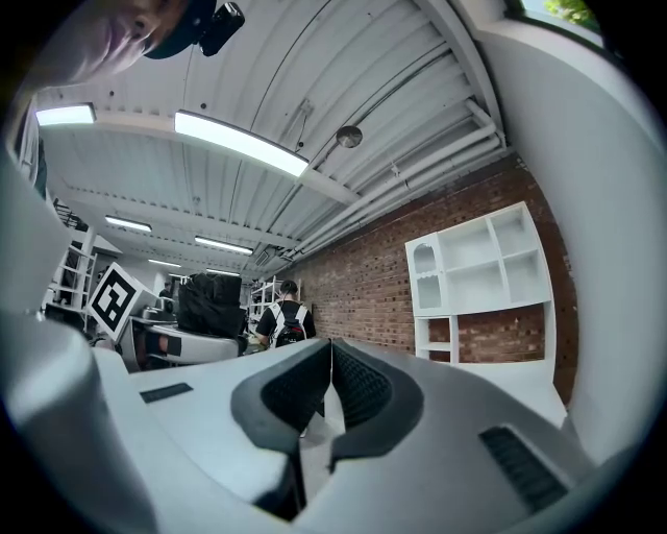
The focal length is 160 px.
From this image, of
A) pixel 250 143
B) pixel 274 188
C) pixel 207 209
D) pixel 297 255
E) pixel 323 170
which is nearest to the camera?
pixel 250 143

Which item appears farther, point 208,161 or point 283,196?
point 283,196

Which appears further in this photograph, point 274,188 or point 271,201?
point 271,201

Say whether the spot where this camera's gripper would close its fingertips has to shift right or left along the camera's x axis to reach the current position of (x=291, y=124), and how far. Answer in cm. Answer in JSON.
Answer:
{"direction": "left", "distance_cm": 40.1}

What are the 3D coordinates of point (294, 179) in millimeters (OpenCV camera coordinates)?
(-450, -911, 1566)

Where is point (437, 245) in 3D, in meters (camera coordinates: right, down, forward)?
(0.791, -0.141, 1.103)

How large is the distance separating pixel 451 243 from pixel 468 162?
784 mm

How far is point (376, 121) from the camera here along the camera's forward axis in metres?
1.123

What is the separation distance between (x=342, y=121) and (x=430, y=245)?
1.335m

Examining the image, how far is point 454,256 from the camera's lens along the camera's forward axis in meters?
1.176

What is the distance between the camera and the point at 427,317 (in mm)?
1069

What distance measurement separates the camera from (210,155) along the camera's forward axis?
129.4cm

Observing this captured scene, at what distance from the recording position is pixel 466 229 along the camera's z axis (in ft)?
3.348

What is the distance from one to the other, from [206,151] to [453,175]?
2656mm

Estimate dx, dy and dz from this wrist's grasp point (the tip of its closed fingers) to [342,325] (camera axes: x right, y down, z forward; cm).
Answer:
(10.4, 86.7, 212.7)

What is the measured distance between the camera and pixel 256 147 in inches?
39.38

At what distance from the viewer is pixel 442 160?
1115 mm

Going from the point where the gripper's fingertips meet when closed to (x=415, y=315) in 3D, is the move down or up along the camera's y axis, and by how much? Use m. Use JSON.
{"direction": "down", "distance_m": 0.363}

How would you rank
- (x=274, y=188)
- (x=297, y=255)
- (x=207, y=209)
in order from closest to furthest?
(x=274, y=188) → (x=207, y=209) → (x=297, y=255)

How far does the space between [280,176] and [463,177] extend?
2.058m

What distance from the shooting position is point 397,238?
69.71 inches

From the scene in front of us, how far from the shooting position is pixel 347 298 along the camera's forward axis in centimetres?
226.3

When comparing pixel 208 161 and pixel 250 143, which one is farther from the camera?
pixel 208 161

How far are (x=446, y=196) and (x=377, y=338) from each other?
5.710 ft

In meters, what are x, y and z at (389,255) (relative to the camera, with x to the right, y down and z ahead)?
(0.639, -0.104, 1.827)

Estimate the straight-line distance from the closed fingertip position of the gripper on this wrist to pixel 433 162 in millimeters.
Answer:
1597

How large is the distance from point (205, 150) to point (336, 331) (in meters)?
2.927
